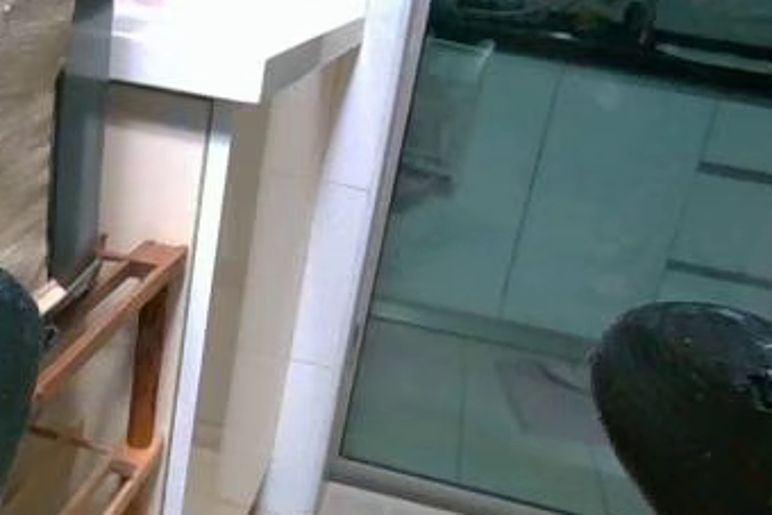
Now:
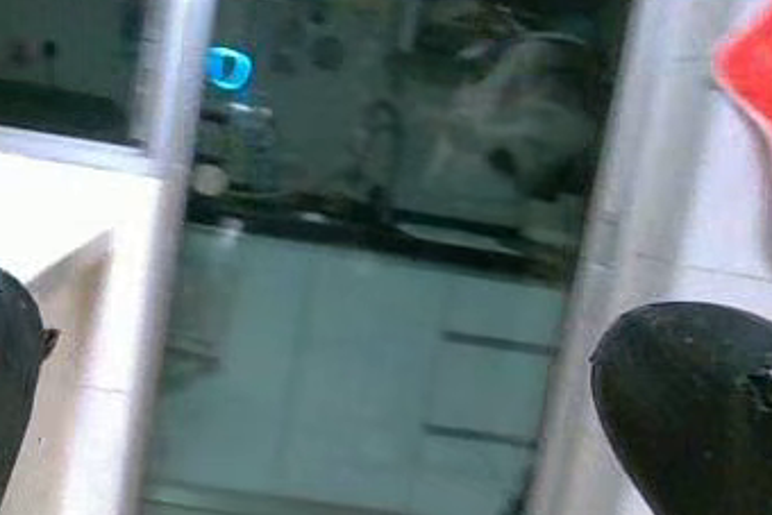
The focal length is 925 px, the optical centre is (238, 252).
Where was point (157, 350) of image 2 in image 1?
[396, 155]
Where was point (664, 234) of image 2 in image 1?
out of view
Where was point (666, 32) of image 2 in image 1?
out of view
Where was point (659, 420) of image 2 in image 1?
on the gripper
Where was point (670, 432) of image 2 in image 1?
on the gripper
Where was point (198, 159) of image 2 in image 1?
out of view
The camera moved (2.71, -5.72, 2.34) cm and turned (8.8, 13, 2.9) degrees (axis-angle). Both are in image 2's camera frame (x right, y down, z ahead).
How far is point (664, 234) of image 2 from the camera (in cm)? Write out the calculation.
Match in image 1: out of view, so can't triangulate
Estimated depth ≈ 104.6 cm
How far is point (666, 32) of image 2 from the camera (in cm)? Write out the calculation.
Match in image 1: out of view, so can't triangulate
Estimated depth ≈ 106.0 cm
